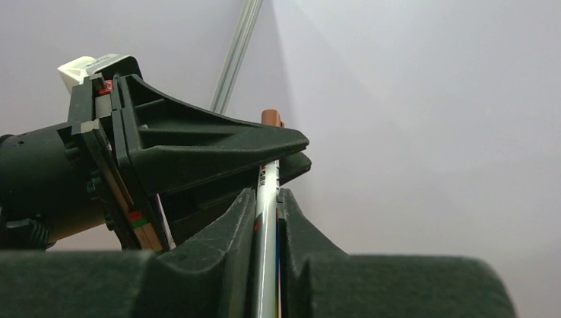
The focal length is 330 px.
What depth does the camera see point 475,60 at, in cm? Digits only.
62.1
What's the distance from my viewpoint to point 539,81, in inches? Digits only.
22.7
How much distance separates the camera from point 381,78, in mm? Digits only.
700
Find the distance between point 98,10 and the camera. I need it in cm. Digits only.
54.2
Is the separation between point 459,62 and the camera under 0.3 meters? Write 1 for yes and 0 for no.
0
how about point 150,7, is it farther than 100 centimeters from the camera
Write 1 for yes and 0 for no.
0
